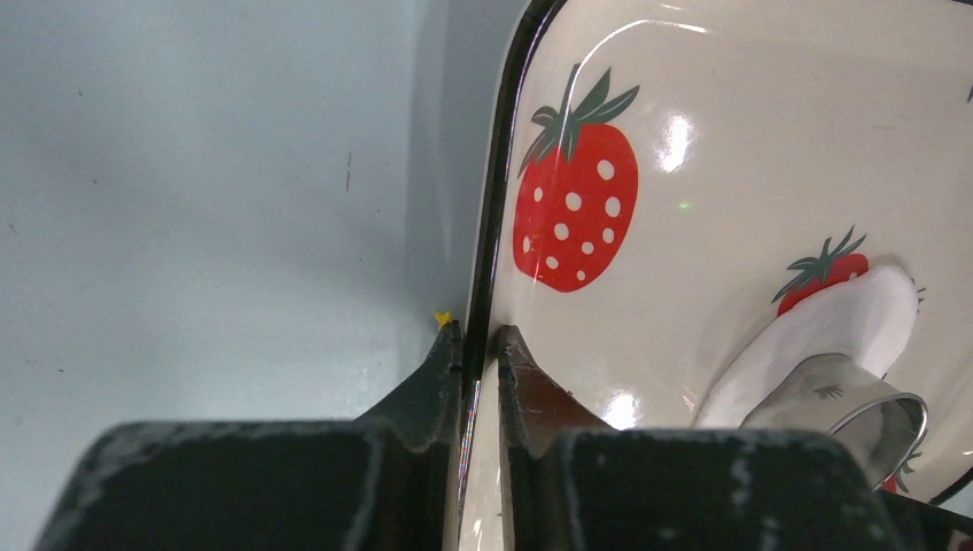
Question: Along the viewing direction, how far away is the cup, in centimetres?
Answer: 18.9 cm

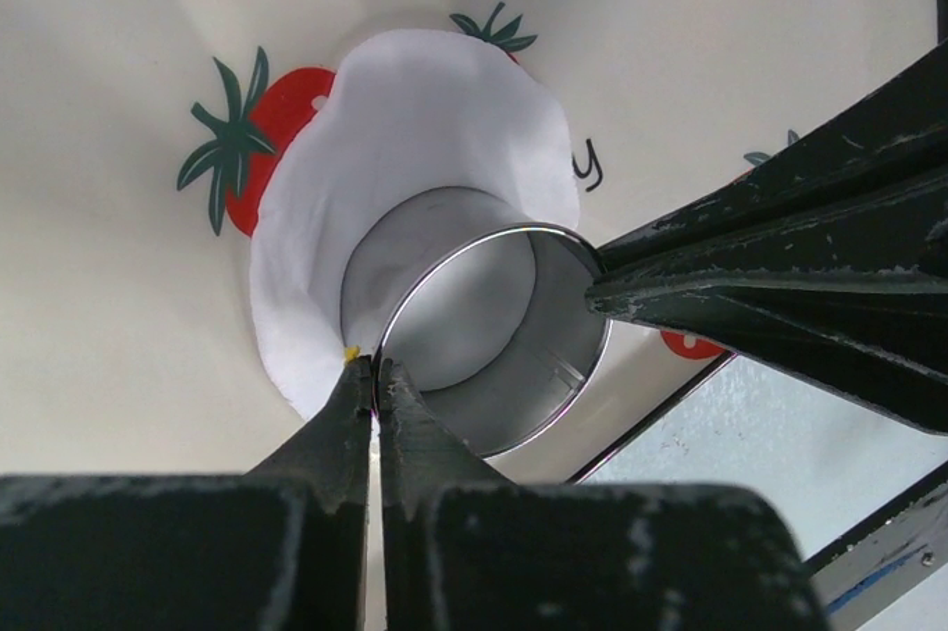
Question: Along the viewing direction, how far away is the silvery round metal cup, in centimetres?
Answer: 17.4 cm

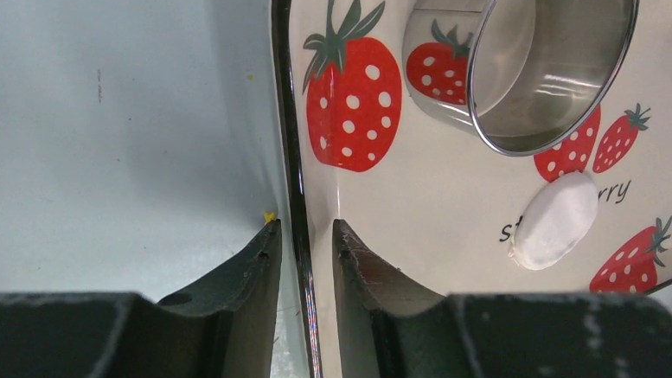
Question: Along the viewing direction, how far away is the round white dumpling wrapper, in centimetres?
Answer: 21.0 cm

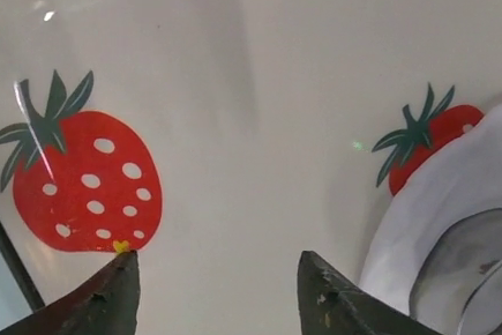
Question: Along the viewing direction, how far away is the strawberry-printed tray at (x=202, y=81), in centimetres?
Answer: 16.1 cm

